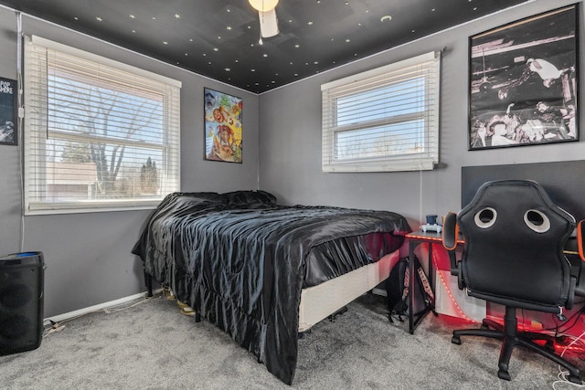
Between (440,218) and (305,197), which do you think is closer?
(440,218)

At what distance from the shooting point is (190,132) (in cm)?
322

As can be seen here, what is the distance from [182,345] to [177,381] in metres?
0.38

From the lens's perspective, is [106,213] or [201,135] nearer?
[106,213]

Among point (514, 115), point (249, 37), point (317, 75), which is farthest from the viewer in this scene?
point (317, 75)

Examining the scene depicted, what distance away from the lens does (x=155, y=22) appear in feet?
7.36

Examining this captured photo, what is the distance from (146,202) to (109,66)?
1325 mm

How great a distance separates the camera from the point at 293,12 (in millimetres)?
2133

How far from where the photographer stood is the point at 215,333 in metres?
2.03

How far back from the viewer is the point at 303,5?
2059 mm

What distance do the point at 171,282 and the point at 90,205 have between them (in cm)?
102

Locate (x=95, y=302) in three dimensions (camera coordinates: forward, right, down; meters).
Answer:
(2.49, -1.80, 0.98)

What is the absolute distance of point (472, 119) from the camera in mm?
2281

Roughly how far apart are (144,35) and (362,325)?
3099 mm

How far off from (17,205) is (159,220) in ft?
3.30

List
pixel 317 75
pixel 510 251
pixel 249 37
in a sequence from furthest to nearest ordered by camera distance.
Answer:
pixel 317 75 → pixel 249 37 → pixel 510 251

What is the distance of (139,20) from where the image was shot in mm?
2221

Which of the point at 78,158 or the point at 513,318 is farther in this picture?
the point at 78,158

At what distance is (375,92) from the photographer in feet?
9.37

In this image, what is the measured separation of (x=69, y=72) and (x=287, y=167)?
2.37 m

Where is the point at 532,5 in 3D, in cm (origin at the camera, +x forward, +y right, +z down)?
(203, 179, -141)

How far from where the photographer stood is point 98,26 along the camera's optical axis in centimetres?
232

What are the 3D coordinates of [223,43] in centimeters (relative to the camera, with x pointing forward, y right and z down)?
(258, -65, -143)
